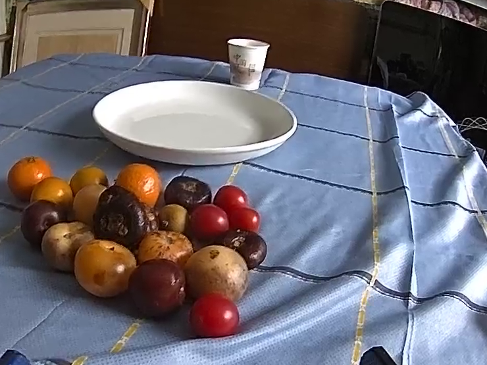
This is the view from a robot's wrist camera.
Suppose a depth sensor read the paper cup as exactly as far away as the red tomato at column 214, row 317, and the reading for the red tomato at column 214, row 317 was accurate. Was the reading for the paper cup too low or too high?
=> too low
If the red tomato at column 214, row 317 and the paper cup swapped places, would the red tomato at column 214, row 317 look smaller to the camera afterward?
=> yes
